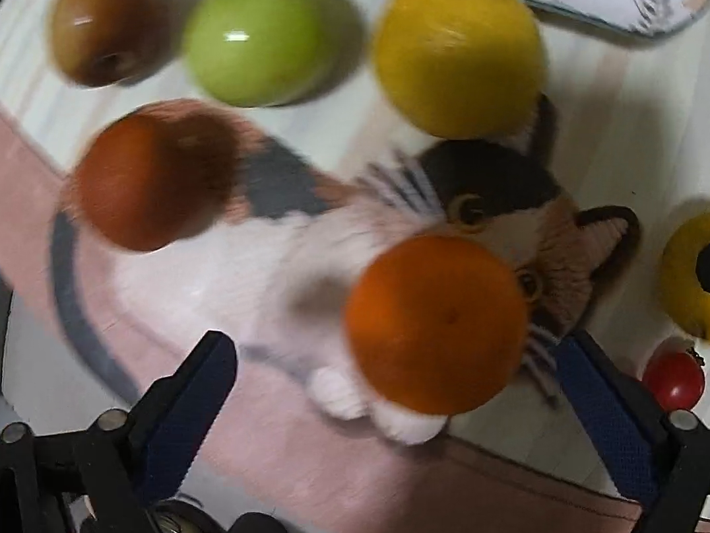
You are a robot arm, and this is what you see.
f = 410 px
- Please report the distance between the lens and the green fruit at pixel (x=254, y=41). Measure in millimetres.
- 126 millimetres
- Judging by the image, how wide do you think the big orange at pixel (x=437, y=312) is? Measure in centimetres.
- 5.9 centimetres
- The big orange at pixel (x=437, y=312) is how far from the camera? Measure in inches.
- 4.6 inches
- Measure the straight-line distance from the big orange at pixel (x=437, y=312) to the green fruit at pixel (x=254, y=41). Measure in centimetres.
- 10.9 centimetres
